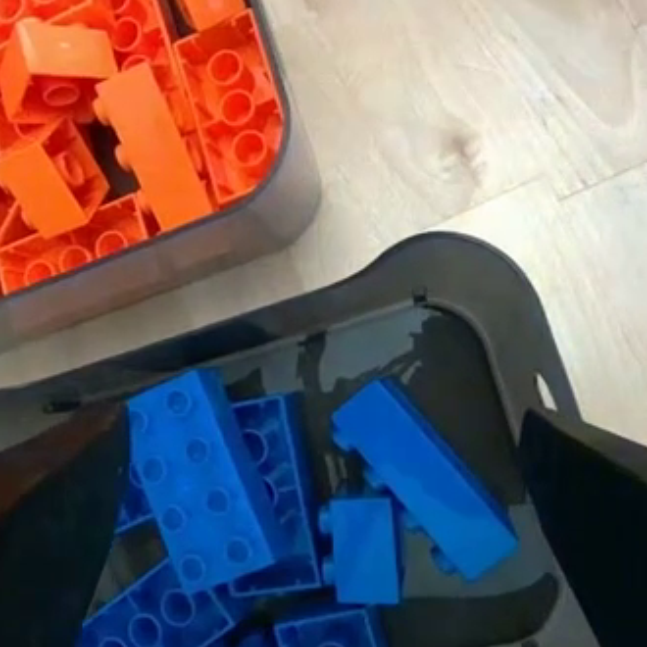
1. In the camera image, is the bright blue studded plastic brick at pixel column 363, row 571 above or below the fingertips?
Below
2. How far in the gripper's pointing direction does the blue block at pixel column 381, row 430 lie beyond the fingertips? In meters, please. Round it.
Roughly 0.08 m
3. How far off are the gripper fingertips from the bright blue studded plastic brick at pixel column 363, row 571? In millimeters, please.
Roughly 109 mm
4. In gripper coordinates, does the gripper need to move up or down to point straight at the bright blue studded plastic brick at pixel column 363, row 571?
Down
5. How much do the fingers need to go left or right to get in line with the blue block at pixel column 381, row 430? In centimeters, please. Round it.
2 cm right
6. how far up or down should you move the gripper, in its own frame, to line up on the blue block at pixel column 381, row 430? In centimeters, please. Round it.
5 cm down
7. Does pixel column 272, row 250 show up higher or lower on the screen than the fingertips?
Higher
